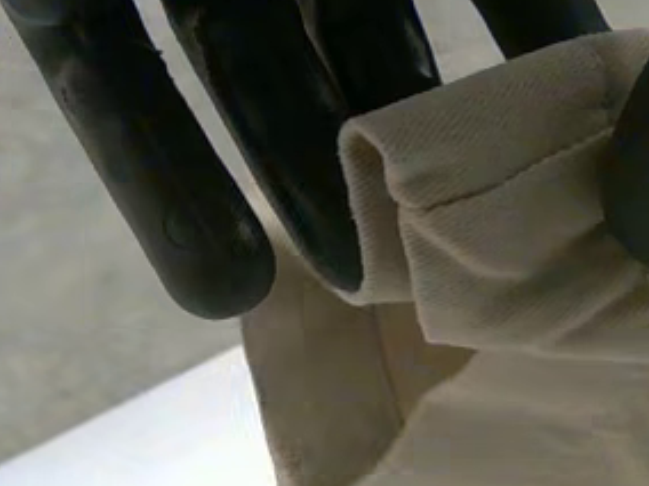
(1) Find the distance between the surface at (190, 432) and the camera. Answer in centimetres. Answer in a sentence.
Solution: From the lens, the surface at (190, 432) is about 67.7 centimetres away.
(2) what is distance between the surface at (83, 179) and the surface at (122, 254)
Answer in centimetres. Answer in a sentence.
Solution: The surface at (83, 179) and the surface at (122, 254) sit about 6.8 centimetres from each other.
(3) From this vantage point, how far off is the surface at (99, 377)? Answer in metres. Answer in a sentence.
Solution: In camera coordinates, the surface at (99, 377) has a depth of 0.778 metres.
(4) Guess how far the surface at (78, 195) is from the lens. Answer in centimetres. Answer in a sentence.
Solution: The surface at (78, 195) sits 75.3 centimetres from the camera.
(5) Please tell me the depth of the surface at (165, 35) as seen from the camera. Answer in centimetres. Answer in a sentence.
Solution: In camera coordinates, the surface at (165, 35) has a depth of 75.2 centimetres.
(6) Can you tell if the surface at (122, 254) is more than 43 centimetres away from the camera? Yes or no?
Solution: yes
